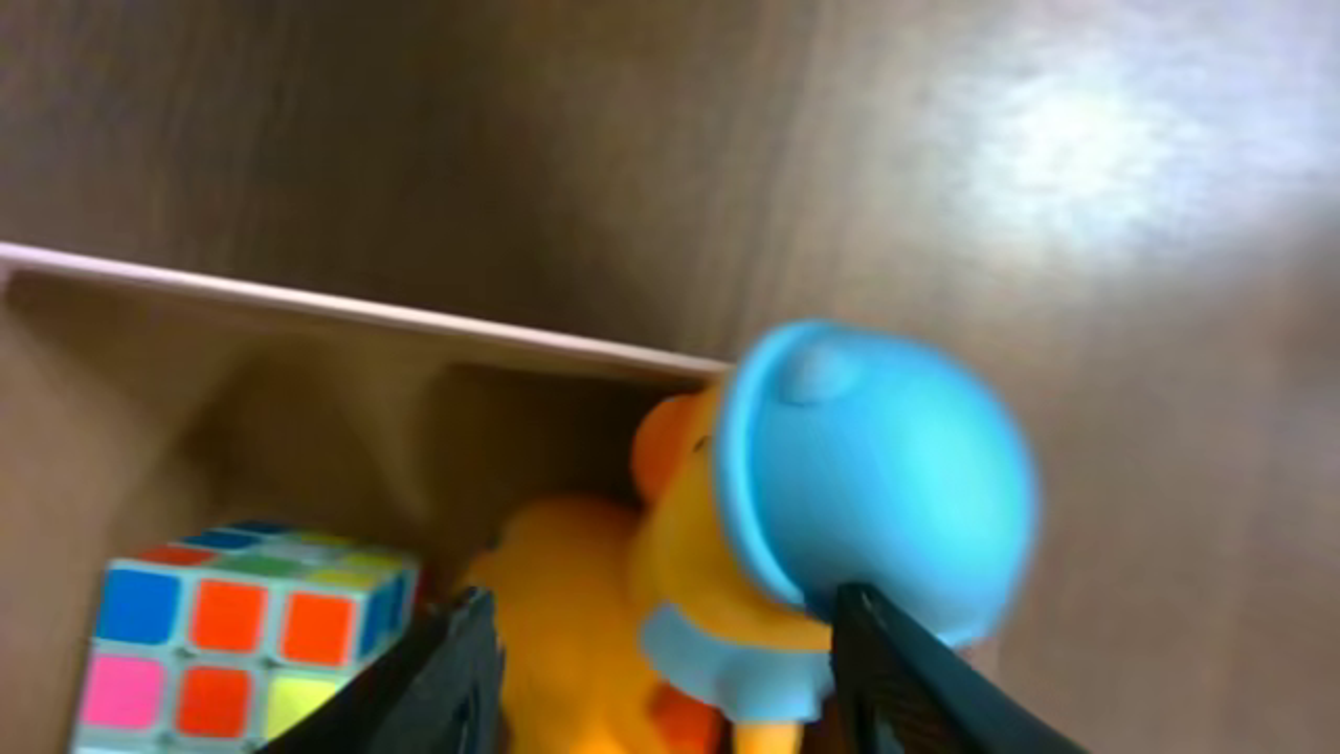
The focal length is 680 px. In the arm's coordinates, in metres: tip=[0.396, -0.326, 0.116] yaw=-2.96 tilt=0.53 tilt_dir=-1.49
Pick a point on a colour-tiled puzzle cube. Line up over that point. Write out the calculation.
Colour-tiled puzzle cube: pixel (258, 608)
Going straight down, the gripper lands at: (646, 511)
Offset right in the picture ≈ -0.089 m
Offset up in the picture ≈ -0.014 m
Picture right, in the arm's axes = (cos(yaw), sin(yaw)) = (cos(-2.96), sin(-2.96)) = (-0.984, -0.181)
Picture up, in the arm's axes = (-sin(yaw), cos(yaw)) = (0.181, -0.984)
Move = offset right × picture right + offset up × picture up = -0.089 × (-0.984, -0.181) + (-0.014) × (0.181, -0.984) = (0.085, 0.030) m
Target = tip + move = (0.396, -0.326) + (0.085, 0.030) = (0.481, -0.296) m
Length of the move = √(0.085² + 0.030²) = 0.090 m
Already lined up (within 0.02 m)? 0.090 ≥ 0.02, so no
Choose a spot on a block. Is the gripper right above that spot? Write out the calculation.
Block: pixel (122, 679)
Going straight down, the gripper lands at: (646, 511)
Offset right in the picture ≈ -0.117 m
Offset up in the picture ≈ -0.029 m
Picture right, in the arm's axes = (cos(yaw), sin(yaw)) = (cos(-2.96), sin(-2.96)) = (-0.984, -0.181)
Picture up, in the arm's axes = (-sin(yaw), cos(yaw)) = (0.181, -0.984)
Move = offset right × picture right + offset up × picture up = -0.117 × (-0.984, -0.181) + (-0.029) × (0.181, -0.984) = (0.110, 0.050) m
Target = tip + move = (0.396, -0.326) + (0.110, 0.050) = (0.506, -0.276) m
Length of the move = √(0.110² + 0.050²) = 0.121 m
Lined up (within 0.02 m)? 0.121 ≥ 0.02, so no
